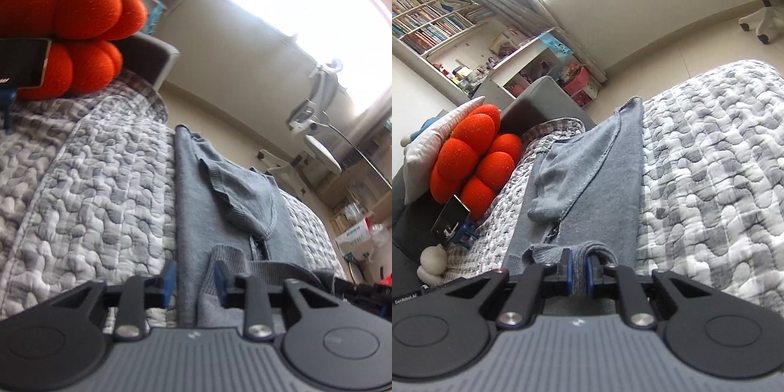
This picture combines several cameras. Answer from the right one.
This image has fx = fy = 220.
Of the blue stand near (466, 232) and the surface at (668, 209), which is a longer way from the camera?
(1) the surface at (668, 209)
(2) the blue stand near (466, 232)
2
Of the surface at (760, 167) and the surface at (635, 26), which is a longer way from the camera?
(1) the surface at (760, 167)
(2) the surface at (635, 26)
2
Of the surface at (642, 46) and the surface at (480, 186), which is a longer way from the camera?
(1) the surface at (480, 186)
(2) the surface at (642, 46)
2
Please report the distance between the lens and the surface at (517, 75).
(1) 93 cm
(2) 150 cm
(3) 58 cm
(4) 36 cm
2
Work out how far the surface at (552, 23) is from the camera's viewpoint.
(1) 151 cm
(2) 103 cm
1
